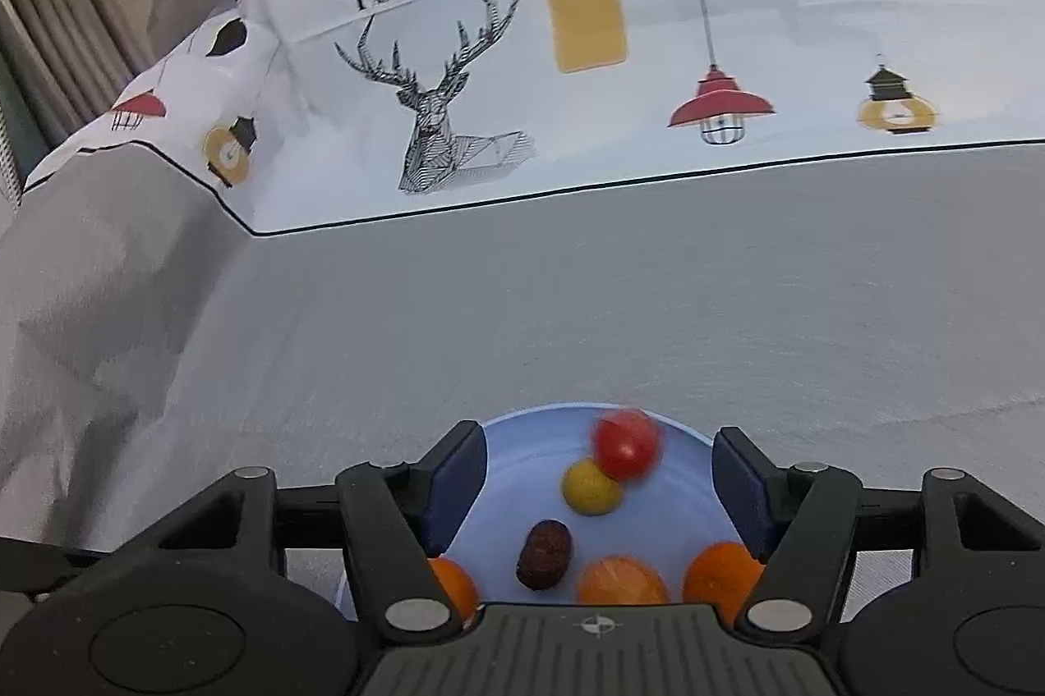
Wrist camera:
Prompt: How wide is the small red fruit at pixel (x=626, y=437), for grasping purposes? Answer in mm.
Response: about 30 mm

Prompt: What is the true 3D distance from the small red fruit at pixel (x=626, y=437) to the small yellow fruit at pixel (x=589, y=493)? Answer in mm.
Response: about 30 mm

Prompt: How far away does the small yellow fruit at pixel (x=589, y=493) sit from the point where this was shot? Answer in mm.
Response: about 261 mm

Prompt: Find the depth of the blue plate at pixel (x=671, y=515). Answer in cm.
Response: about 25.8 cm

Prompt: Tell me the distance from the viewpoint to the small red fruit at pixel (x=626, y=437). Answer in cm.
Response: about 26.1 cm

